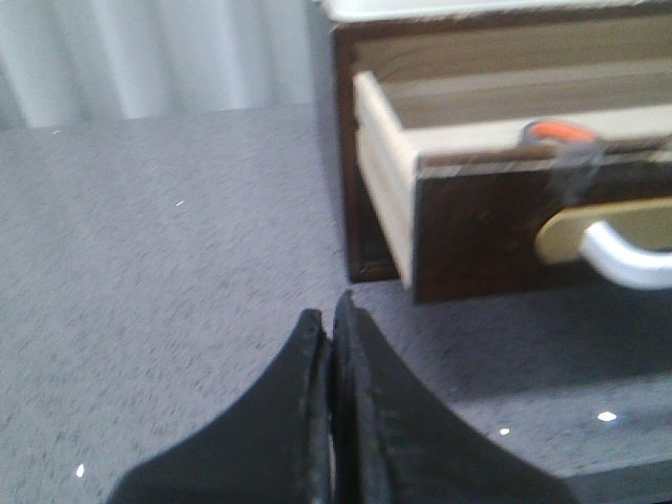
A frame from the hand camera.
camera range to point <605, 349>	35.5 cm
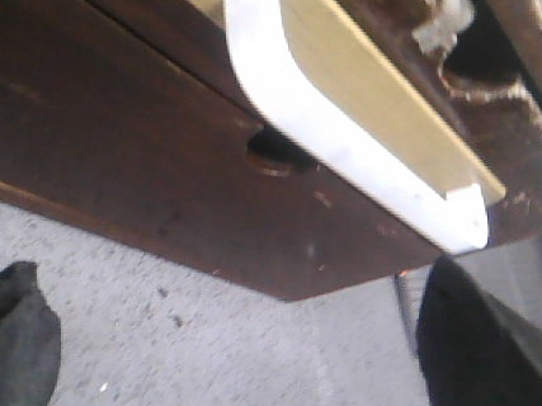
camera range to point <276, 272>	35.5 cm
